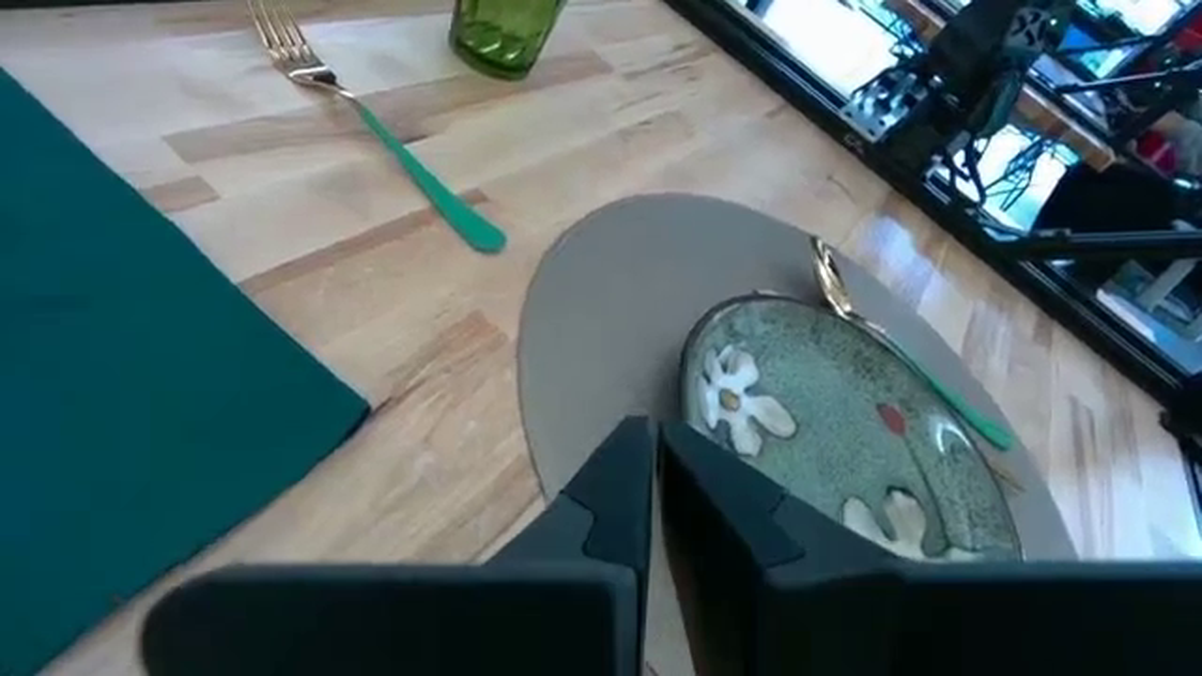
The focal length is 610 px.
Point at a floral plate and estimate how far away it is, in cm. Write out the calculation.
Position in the image: (799, 393)
Opposite edges: (698, 324), (1019, 540)
Size in pixels = sqrt((1019 - 698)^2 + (540 - 324)^2) = 387 px
Real size: about 22.4 cm
Depth = focal length * real size / size in pixels = 610 * 22.4 / 387 = 35.3 cm
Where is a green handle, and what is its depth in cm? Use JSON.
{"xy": [477, 231], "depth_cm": 33.6}
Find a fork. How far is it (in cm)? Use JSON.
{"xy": [293, 57], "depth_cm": 35.3}
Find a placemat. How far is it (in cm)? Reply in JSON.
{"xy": [173, 410], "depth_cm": 21.7}
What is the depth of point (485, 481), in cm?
25.4
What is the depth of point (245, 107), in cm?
31.6
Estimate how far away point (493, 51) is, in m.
0.420
